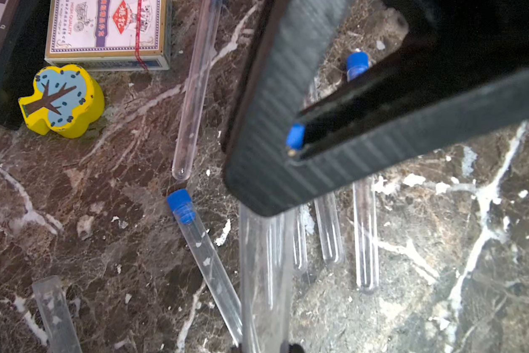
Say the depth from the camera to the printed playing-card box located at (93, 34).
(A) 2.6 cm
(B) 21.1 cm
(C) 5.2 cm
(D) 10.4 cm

(B) 21.1 cm

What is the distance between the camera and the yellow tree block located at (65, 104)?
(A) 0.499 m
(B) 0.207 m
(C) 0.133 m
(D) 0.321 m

(B) 0.207 m

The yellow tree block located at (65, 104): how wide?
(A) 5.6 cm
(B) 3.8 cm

(A) 5.6 cm

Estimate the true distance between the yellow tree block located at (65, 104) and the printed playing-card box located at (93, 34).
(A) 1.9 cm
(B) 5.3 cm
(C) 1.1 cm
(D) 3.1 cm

(B) 5.3 cm

